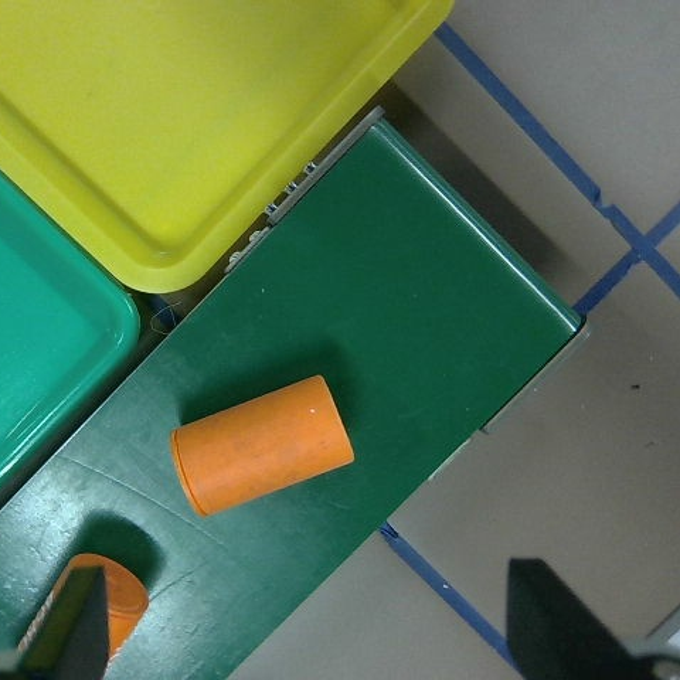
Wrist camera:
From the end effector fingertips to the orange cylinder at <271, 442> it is 15.3cm.
